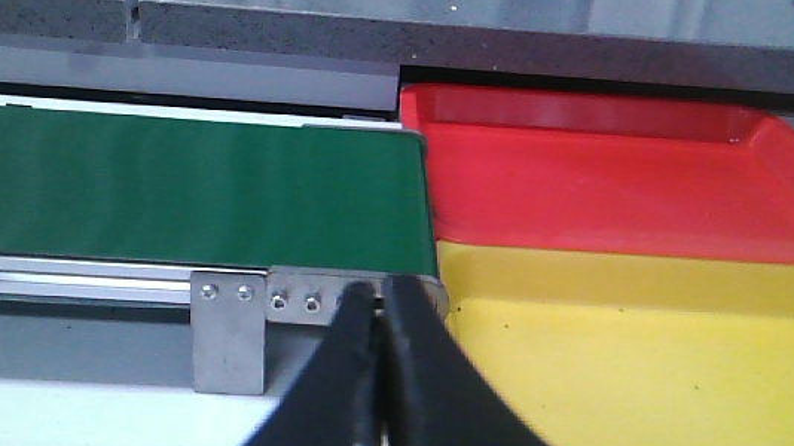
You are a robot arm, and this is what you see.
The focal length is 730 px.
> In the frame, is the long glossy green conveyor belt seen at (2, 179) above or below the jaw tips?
Above.
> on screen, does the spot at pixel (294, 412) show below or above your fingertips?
Below.
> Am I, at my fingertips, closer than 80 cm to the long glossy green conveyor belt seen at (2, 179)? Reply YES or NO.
YES.
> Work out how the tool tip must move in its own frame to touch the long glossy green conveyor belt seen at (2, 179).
Left 19.5 cm, down 8.1 cm and forward 24.4 cm.
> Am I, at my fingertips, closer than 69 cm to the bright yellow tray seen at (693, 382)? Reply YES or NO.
YES.
